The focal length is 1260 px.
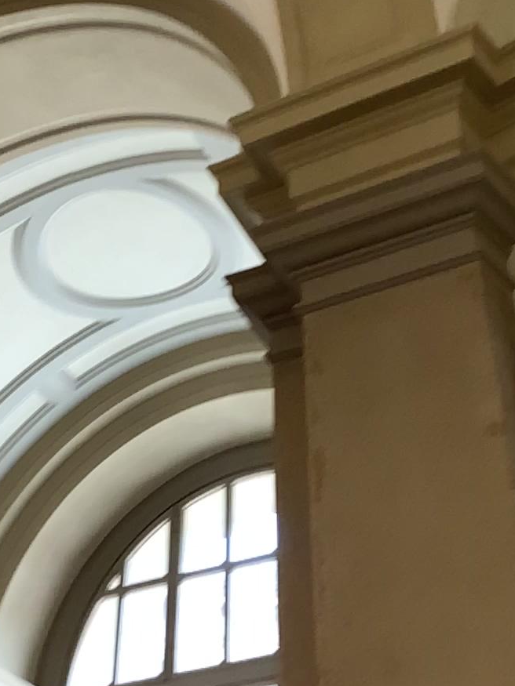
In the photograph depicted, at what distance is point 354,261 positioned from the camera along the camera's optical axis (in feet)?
12.0

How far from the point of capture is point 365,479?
3252 mm

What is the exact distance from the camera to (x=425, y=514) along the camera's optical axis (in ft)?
10.2

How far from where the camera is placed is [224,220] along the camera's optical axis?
450 centimetres

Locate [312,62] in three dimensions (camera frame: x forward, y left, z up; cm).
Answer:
(434, -19, 98)

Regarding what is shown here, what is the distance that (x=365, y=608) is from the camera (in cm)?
304

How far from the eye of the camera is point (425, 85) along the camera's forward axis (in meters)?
3.91

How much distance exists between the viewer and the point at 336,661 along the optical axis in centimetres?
300

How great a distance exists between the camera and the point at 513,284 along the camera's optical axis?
3.52 metres

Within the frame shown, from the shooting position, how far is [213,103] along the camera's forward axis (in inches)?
187
